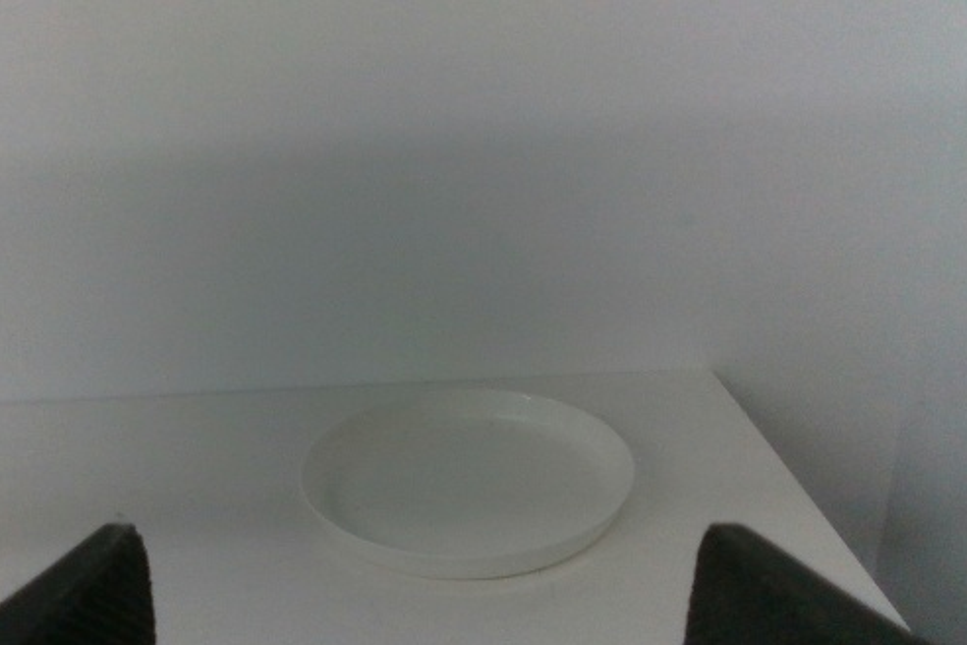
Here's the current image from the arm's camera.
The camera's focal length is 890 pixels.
Q: Point to a white bowl, then give the depth in mm. Not visible? Then just say N/A.
A: <466, 478>, 518 mm
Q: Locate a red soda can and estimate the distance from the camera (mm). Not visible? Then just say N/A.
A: N/A
